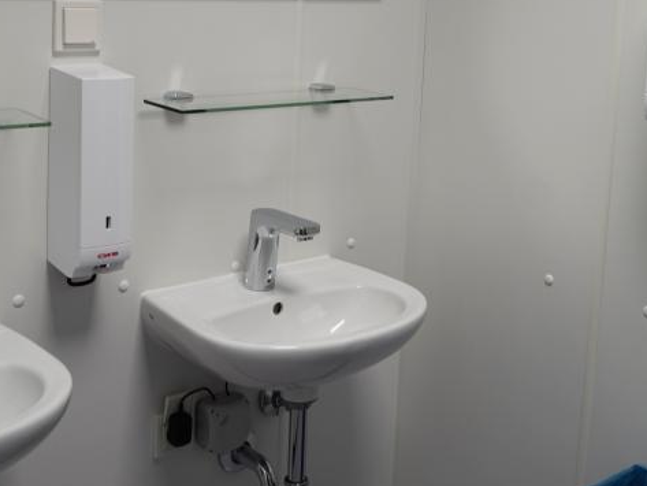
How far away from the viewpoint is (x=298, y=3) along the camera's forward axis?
1991 millimetres

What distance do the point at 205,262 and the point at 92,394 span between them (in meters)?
0.30

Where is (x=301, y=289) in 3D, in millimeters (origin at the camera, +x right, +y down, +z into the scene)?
(-40, 84, 1988)

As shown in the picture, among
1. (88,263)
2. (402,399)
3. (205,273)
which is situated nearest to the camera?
(88,263)

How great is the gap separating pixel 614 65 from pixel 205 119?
27.8 inches

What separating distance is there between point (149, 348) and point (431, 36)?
838 mm

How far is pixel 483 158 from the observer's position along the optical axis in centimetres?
211

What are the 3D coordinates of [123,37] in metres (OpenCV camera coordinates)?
(-0.32, -0.33, 1.75)

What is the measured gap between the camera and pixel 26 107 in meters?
1.66

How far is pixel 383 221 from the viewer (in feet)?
7.39

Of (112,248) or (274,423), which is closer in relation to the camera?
(112,248)

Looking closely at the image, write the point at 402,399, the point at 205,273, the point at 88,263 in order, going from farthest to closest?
the point at 402,399 > the point at 205,273 > the point at 88,263

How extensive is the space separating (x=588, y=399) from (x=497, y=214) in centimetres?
38

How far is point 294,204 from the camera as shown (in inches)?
81.9

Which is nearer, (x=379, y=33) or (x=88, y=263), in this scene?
(x=88, y=263)

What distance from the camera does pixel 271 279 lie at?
6.44 ft

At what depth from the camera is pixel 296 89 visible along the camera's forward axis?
2023 mm

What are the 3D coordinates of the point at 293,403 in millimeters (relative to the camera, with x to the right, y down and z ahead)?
(-54, 285, 1967)

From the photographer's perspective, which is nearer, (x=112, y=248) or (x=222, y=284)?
(x=112, y=248)

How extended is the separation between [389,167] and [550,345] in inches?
19.0

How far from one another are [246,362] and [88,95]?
47cm

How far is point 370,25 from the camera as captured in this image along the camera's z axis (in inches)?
83.4

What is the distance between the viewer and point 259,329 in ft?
6.30
